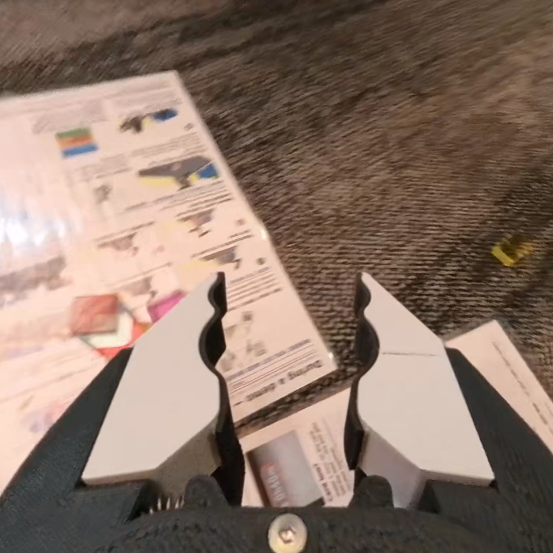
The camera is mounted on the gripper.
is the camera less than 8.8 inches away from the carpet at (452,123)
No
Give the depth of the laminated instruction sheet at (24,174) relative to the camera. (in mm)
366 millimeters, roughly.
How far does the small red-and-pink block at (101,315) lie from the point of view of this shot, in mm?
The depth is 304 millimeters.
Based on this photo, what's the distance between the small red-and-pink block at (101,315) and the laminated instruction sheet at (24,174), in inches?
Roughly 7.3 inches in a straight line.
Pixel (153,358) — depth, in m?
Close to 0.089 meters.
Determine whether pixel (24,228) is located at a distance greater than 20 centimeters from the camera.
Yes
